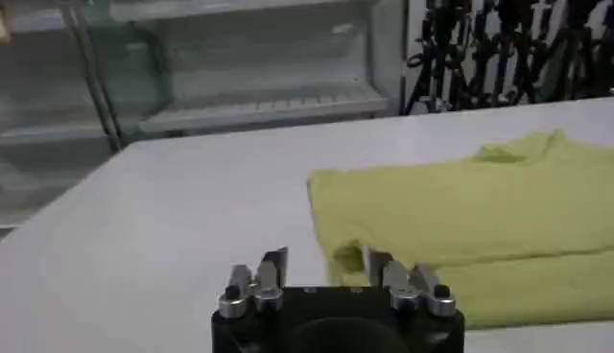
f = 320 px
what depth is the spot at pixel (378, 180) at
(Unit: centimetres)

46.5cm.

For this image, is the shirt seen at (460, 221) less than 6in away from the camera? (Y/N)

N.

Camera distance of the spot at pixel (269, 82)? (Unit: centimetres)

146.8cm.

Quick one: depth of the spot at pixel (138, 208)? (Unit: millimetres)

447mm.

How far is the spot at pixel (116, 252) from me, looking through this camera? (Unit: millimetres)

360mm.

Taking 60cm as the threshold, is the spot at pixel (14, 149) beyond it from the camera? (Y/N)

Y.

